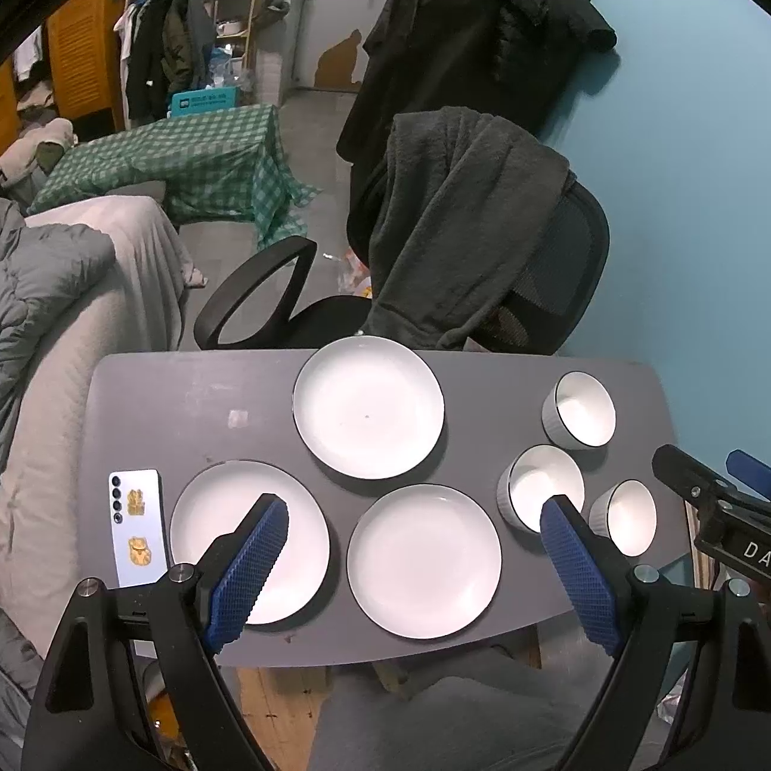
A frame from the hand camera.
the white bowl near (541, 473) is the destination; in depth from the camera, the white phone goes farther
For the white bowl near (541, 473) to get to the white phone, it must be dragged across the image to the left.
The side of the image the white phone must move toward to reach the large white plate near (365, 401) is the right.
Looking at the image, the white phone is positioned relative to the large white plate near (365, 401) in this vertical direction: down.
